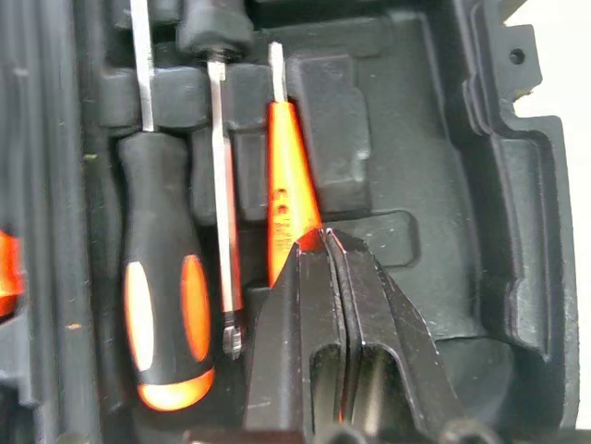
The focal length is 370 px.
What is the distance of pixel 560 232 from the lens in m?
0.10

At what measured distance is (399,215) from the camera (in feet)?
0.40

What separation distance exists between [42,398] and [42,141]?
7.1 centimetres

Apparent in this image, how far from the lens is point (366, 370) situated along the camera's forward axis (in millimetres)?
62

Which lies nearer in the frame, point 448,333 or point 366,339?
point 366,339

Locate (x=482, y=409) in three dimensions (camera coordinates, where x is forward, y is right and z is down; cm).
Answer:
(11.7, 6.0, 6.1)

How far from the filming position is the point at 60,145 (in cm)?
10.5

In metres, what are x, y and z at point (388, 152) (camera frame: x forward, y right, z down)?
(0.124, 0.031, -0.024)

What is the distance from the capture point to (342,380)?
63mm

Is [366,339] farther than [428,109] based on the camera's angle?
No

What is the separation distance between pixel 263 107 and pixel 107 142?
0.05m

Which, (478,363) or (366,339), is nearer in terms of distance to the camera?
(366,339)

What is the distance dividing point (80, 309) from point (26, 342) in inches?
0.71

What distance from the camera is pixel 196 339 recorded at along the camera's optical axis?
105mm

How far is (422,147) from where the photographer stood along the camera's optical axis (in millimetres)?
123

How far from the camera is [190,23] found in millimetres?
110

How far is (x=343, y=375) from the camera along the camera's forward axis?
0.06 metres

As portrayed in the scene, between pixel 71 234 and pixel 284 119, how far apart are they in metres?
0.07

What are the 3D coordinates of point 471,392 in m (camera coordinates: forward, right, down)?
(0.119, 0.057, 0.056)

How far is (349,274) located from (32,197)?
9.2 centimetres

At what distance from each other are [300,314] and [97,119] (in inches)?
3.55
